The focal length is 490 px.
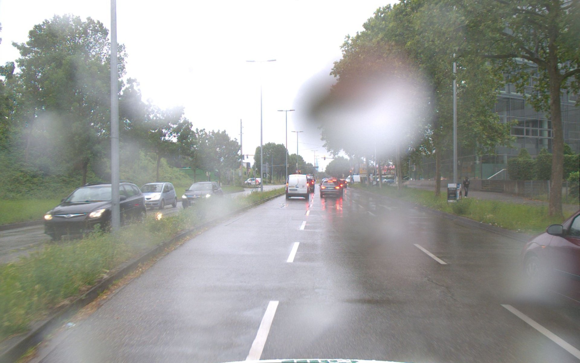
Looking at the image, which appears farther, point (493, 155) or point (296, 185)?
point (296, 185)

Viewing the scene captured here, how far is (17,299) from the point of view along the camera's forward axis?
16.1 feet

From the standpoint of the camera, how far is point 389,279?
768cm

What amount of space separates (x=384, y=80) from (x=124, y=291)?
2523cm

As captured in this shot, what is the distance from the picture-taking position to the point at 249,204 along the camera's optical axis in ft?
83.6

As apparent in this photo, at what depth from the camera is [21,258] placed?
7276mm

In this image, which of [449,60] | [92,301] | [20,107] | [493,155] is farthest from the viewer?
[493,155]

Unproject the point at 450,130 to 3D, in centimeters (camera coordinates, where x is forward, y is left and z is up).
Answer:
(2867, -917, 269)

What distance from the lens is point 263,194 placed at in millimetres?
35577

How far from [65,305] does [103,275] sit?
4.93 ft

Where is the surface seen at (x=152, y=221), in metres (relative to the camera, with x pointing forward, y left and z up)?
(12.57, 3.66, -1.05)

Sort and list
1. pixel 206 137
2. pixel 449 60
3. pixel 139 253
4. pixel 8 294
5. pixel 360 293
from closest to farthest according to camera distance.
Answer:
pixel 8 294 → pixel 360 293 → pixel 139 253 → pixel 449 60 → pixel 206 137

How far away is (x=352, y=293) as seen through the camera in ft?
22.4

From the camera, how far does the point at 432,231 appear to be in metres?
14.8

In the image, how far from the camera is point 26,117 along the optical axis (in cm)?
3798

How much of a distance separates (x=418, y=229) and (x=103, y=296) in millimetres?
10879

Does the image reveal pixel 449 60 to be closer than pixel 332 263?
No

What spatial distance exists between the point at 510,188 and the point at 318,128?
27.1 m

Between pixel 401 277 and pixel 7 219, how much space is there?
1712 centimetres

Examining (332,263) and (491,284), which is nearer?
(491,284)

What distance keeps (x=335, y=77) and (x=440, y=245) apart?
119 ft

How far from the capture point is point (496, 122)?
1085 inches

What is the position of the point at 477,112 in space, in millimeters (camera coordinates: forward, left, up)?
(27197, -10185, 3506)
